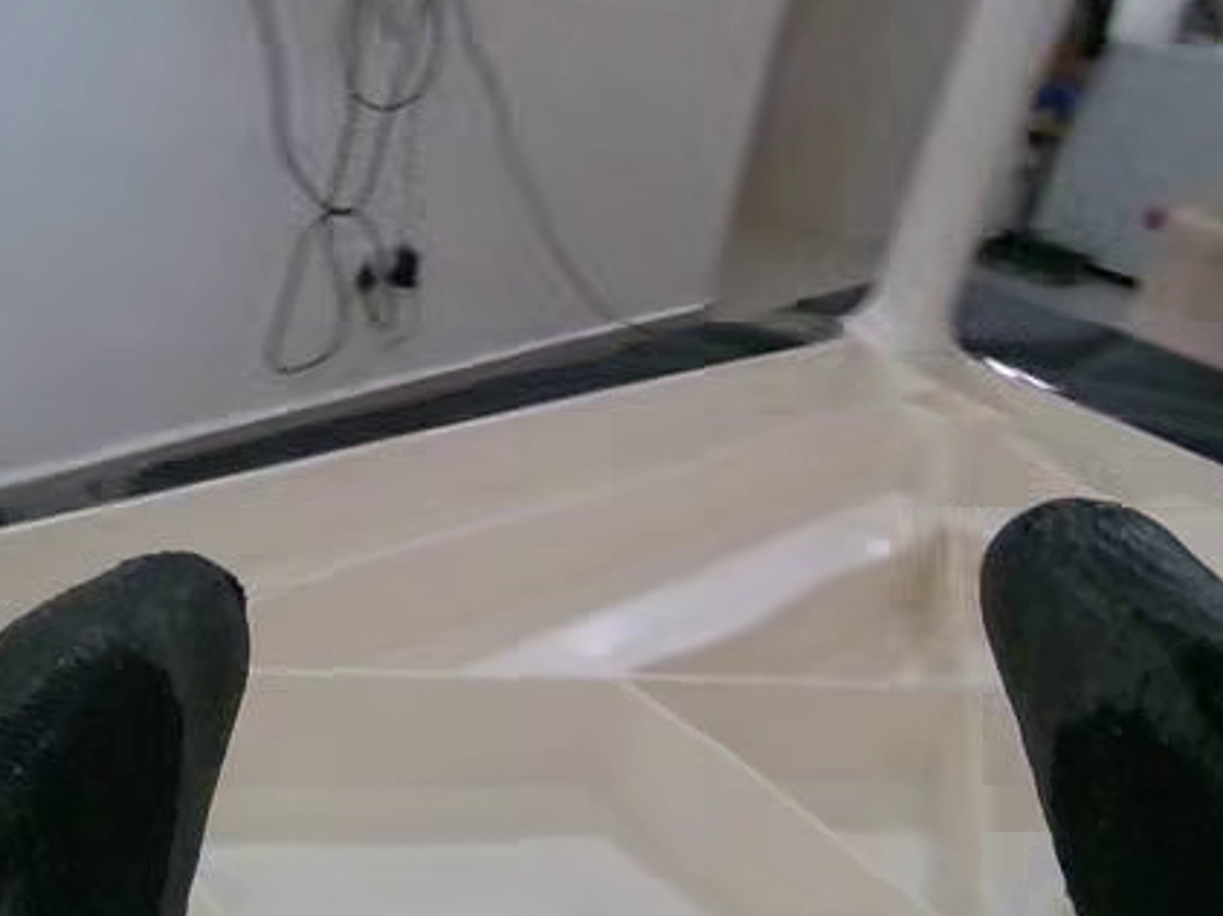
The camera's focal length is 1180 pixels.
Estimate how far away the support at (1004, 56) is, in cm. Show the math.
Real size ≈ 3.2 cm
Opposite edges: (964, 42), (1038, 68)
Size in the image = sqrt((1038 - 964)^2 + (68 - 42)^2) = 78 px
Distance = focal length * real size / size in the image = 1180 * 3.2 / 78 = 48.4 cm
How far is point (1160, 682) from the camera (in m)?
0.074
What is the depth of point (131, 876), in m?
0.078
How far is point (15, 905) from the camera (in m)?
0.064
